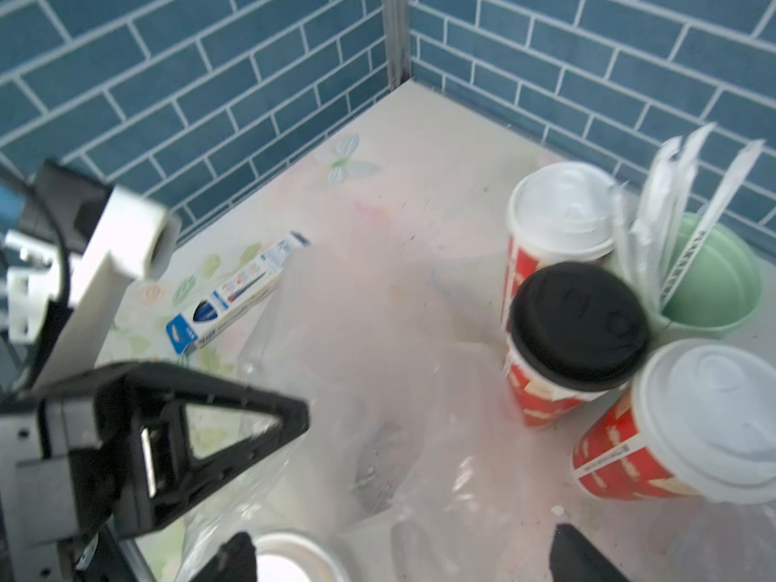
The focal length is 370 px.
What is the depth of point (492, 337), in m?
0.442
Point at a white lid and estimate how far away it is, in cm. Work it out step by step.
Pixel: (724, 417)
Edges: (684, 481), (765, 361)
Apparent size = sqrt((765 - 684)**2 + (481 - 361)**2) = 145 px
Real size ~ 8.6 cm
Distance = focal length * real size / apparent size = 370 * 8.6 / 145 = 21.9 cm
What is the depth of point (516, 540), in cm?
34.5
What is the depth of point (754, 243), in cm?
49.7
